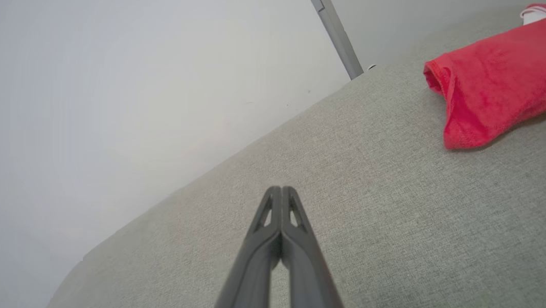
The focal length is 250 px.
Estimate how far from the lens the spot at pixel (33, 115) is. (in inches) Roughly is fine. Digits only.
26

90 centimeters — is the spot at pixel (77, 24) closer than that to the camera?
Yes

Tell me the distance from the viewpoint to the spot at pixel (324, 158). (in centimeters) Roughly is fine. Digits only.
28

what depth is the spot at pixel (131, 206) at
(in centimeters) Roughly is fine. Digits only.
82

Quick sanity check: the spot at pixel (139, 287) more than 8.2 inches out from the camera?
Yes

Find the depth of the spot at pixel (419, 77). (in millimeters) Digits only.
303

